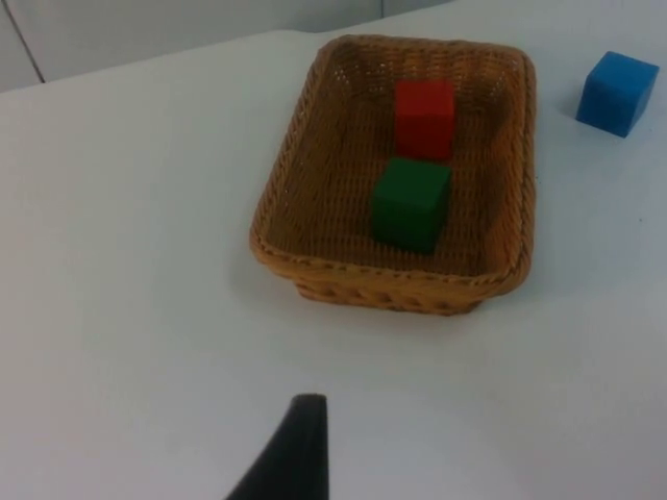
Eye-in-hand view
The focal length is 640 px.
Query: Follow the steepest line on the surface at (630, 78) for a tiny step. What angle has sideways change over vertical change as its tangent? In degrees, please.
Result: Approximately 89 degrees.
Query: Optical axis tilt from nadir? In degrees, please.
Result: Approximately 41 degrees.
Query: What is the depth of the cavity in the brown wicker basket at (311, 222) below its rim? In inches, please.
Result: Approximately 2 inches.
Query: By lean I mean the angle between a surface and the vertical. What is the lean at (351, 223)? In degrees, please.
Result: Approximately 89 degrees.
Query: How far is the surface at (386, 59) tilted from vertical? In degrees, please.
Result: Approximately 16 degrees.
